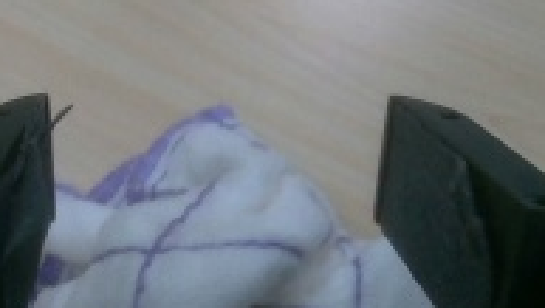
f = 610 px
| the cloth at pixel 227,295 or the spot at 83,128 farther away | the spot at 83,128 |
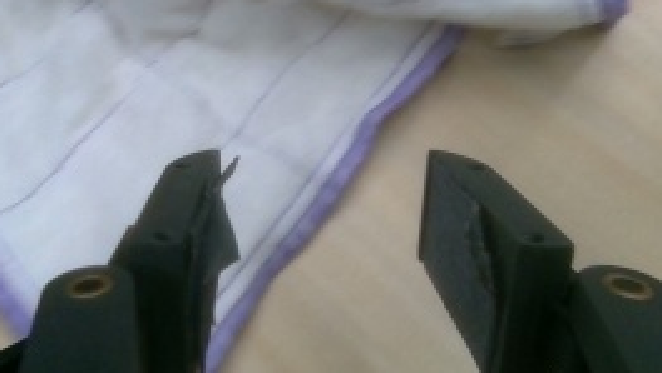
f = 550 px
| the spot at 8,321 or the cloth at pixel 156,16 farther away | the cloth at pixel 156,16 |
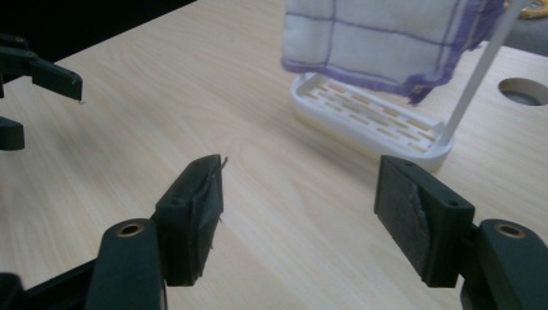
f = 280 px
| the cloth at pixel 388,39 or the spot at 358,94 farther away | the spot at 358,94 |
